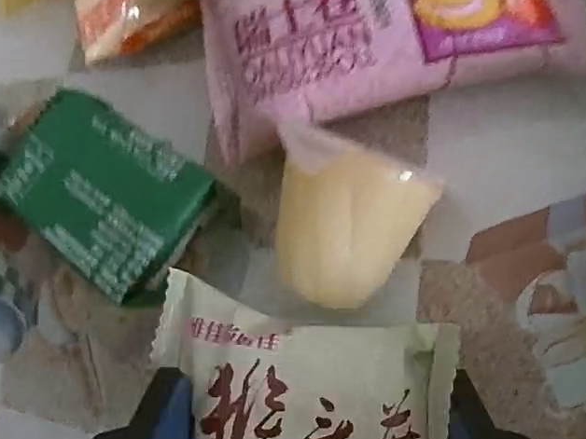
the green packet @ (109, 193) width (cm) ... 4.0
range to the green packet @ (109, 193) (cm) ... 14.8
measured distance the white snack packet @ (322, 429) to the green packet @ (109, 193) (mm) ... 84
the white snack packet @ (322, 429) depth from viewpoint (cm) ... 11.1
